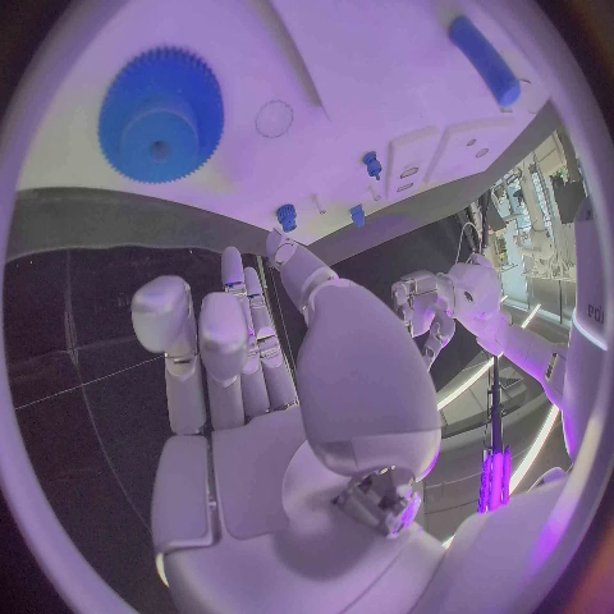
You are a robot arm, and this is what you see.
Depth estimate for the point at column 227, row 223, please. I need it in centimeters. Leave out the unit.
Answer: 17.2
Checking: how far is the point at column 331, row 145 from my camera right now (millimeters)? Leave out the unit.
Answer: 115
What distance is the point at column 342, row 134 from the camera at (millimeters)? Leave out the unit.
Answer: 106
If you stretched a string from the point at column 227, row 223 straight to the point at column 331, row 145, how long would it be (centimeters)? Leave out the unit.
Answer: 12.5
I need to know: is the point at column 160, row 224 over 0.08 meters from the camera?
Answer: Yes
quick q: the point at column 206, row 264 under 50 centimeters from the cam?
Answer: No
